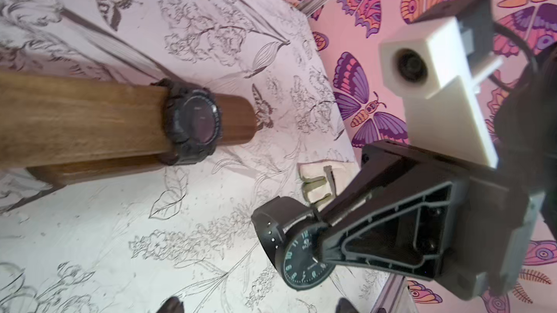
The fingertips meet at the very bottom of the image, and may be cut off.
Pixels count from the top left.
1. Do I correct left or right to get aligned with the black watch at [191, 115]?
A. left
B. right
A
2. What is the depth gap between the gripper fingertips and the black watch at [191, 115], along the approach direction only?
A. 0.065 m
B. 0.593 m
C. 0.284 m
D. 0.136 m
D
